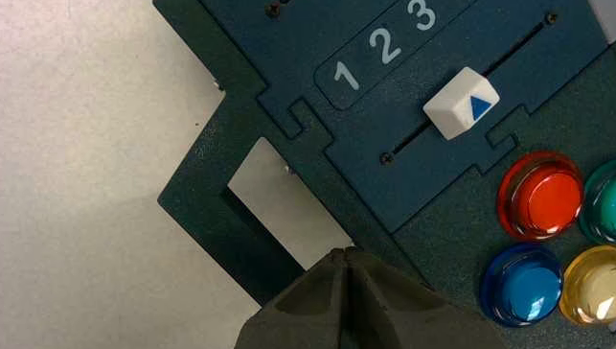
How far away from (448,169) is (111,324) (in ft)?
0.615

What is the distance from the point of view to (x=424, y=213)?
5.45 inches

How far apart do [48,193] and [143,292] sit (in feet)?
0.221

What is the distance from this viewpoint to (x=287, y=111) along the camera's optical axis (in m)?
0.125

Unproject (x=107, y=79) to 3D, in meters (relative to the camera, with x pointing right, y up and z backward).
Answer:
(-0.093, 0.044, -0.197)

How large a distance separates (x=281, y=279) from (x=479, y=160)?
0.077 m

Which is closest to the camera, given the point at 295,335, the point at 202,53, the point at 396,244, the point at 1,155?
the point at 295,335

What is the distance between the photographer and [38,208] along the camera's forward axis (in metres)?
0.201

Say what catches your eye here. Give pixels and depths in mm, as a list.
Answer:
- dark handle (225, 195): 130 mm

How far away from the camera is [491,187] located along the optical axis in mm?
141

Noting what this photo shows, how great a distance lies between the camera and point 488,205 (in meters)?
0.142

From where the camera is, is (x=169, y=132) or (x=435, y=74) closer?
(x=435, y=74)

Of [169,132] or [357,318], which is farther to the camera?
[169,132]

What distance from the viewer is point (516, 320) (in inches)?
5.71

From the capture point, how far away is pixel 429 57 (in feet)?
0.424

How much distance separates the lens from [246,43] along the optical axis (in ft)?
0.392

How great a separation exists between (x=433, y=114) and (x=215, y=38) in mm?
67

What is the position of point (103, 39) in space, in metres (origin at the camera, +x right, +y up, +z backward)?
(-0.093, 0.062, -0.194)
